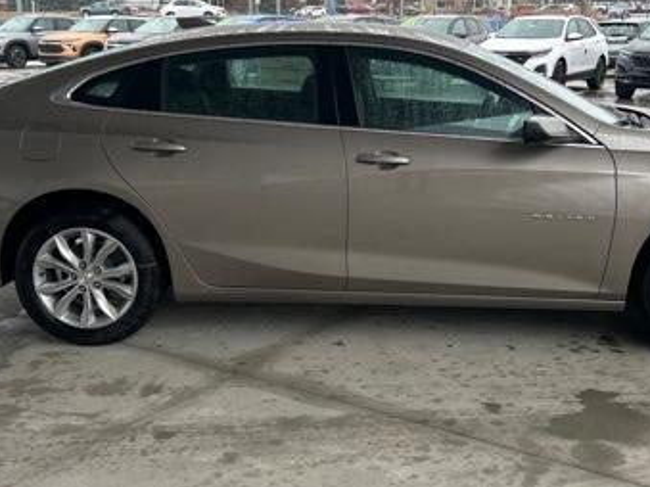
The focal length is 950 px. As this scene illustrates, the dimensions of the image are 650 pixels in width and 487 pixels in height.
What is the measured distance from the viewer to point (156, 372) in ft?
15.0

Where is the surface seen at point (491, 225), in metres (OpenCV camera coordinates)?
(0.79, -0.09, 4.47)

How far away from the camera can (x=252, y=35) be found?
4.73 m

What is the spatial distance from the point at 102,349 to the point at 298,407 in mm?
1245

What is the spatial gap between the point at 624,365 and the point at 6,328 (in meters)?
3.24

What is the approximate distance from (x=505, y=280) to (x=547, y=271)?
207 millimetres

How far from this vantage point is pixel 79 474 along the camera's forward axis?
3.63 m

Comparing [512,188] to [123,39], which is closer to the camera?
[512,188]

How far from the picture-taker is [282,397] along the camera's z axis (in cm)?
425

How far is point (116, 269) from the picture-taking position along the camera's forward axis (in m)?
4.82

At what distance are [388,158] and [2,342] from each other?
224 cm

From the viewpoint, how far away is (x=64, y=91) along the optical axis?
4.83 meters

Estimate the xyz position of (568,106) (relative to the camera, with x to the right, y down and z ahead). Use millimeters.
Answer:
(1184, -667, 4535)

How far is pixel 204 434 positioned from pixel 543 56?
15898 millimetres

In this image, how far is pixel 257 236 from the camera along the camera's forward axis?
467cm

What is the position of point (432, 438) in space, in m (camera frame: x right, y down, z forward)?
(0.43, 0.78, 3.83)

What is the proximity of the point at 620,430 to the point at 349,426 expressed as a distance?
1112 mm

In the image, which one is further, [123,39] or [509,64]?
[123,39]

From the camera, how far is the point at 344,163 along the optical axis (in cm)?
452

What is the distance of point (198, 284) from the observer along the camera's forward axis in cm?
481
